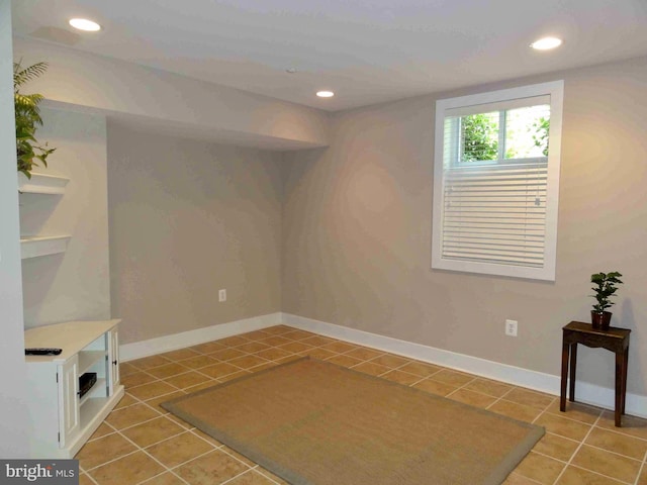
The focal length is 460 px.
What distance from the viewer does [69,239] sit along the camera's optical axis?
3.20 m

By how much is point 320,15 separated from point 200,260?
291 cm

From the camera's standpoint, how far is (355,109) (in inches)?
180

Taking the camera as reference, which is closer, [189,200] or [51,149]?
[51,149]

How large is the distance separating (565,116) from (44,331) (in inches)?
151

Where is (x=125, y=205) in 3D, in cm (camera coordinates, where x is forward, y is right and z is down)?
(405, -175, -33)

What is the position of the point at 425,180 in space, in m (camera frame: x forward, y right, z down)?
(4.08, 0.91, -0.55)

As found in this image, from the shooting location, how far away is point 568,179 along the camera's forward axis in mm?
3311

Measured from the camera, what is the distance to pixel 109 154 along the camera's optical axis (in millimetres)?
3904

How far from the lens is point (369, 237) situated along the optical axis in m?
4.54

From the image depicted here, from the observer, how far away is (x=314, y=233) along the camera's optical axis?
16.6ft

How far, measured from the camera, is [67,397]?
247 centimetres

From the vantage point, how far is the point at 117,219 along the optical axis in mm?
3996

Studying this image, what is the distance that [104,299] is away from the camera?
3.41 m

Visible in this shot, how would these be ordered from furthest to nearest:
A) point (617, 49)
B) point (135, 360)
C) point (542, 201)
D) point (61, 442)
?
point (135, 360), point (542, 201), point (617, 49), point (61, 442)

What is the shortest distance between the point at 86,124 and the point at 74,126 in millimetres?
85

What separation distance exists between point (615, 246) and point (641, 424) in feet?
3.84

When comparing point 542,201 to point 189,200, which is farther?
point 189,200

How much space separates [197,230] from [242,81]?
164 cm

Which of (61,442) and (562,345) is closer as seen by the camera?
(61,442)

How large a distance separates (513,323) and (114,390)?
3005 millimetres

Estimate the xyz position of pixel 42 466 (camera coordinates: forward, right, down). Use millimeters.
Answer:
(2240, -1373, 1096)

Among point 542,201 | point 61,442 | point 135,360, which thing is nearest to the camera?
point 61,442
